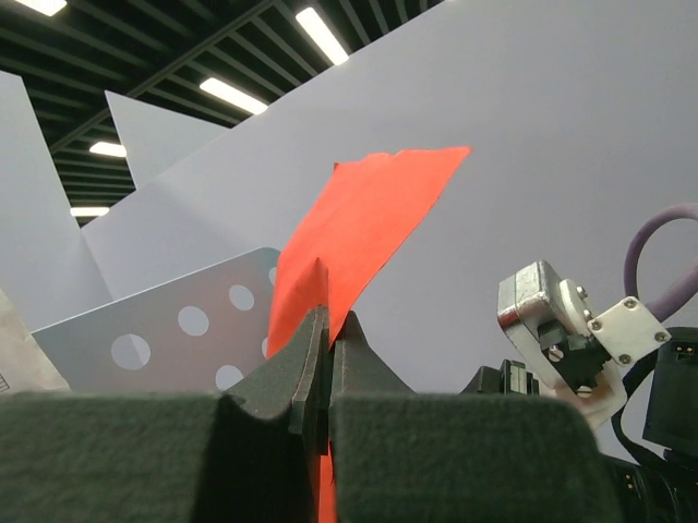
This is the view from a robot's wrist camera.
[request] Find the depth of pixel (229, 28).
[reply] Maybe 2.244 metres.
[request] Quick one: depth of pixel (582, 481)?
[reply] I'd estimate 0.030 metres.
[request] Where along the depth axis is pixel (497, 392), counting from the camera?
[reply] Estimated at 0.206 metres.
[request] What's the spatial distance between pixel (129, 341) and pixel (100, 369)?
[reply] About 0.024 metres apart.
